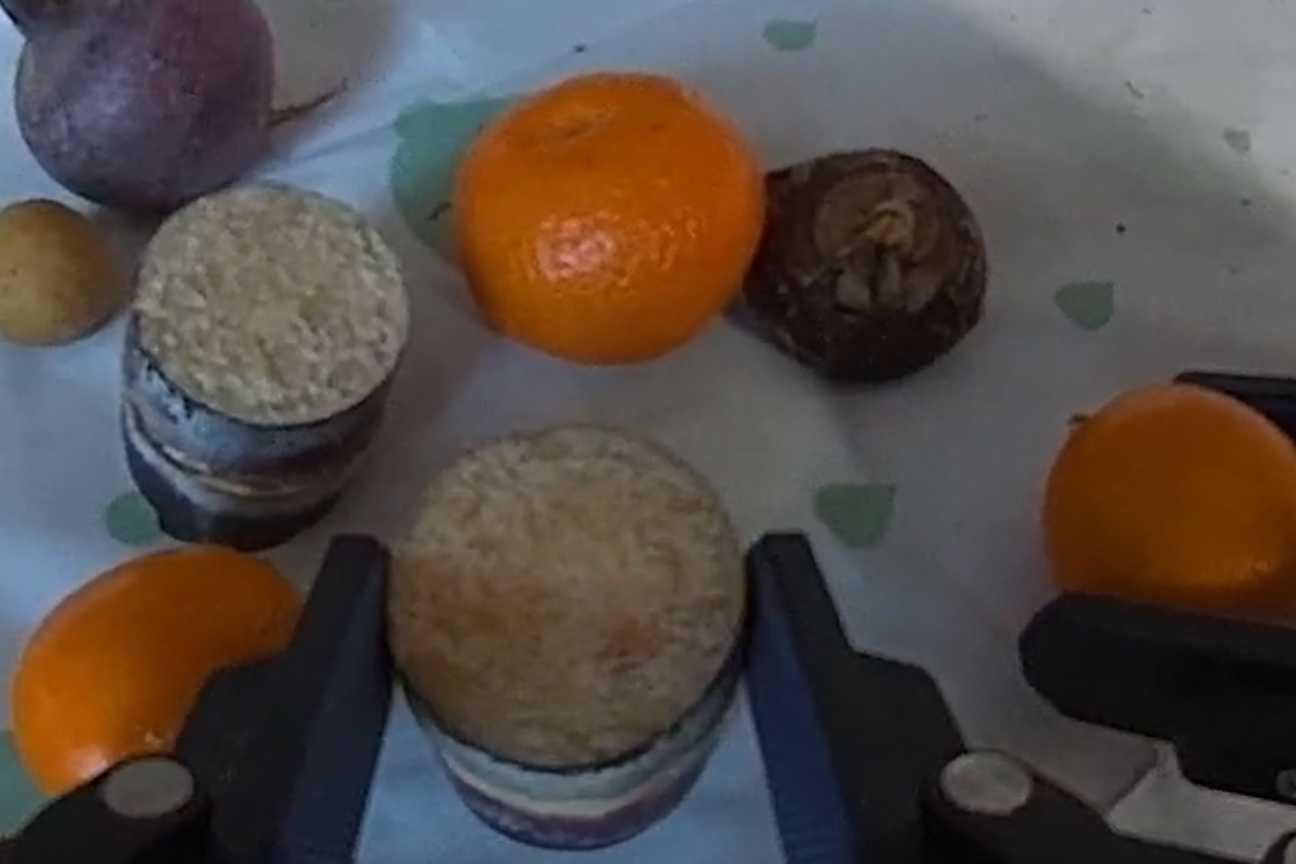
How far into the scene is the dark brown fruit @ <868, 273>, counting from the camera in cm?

17.0

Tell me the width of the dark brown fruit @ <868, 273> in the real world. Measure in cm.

3.6

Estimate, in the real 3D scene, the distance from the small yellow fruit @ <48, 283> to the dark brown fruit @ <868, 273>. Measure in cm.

13.3

